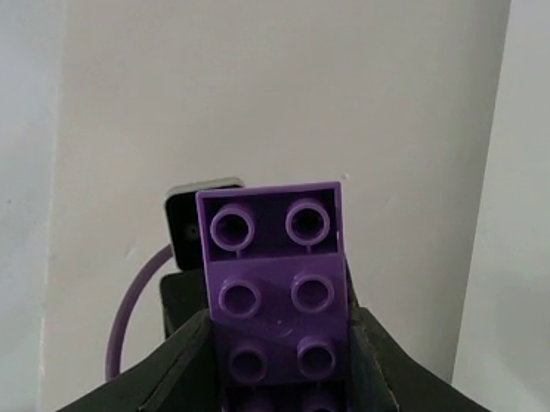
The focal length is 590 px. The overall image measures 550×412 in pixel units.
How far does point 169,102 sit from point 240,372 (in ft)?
2.203

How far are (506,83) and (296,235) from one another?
23.86 inches

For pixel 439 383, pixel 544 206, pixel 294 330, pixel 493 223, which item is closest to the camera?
pixel 439 383

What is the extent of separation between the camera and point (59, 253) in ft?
2.571

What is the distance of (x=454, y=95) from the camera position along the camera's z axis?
0.756 metres

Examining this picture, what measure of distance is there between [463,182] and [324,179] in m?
0.184

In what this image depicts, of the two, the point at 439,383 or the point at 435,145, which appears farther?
the point at 435,145

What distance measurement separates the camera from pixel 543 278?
486mm

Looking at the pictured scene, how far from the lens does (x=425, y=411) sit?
7.8 cm

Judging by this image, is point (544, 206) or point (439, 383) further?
point (544, 206)

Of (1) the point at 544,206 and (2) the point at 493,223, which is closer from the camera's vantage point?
(1) the point at 544,206

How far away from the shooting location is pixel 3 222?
836mm

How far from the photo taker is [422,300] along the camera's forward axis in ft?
2.559

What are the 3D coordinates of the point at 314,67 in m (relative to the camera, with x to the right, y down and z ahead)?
(0.051, -0.177, 0.760)

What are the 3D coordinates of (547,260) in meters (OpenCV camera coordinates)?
(0.232, 0.046, 0.480)

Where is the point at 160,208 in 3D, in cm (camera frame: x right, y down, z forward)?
(-14.9, 0.5, 77.8)

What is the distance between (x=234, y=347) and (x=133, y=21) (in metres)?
0.706

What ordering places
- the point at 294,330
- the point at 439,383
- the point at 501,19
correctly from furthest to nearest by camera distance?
the point at 501,19 → the point at 294,330 → the point at 439,383

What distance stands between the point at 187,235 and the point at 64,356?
0.589 meters

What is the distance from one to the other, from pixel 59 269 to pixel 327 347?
72.5cm

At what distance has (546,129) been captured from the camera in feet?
1.721

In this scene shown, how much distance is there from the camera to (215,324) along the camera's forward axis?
0.433 ft

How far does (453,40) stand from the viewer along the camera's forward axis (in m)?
0.751
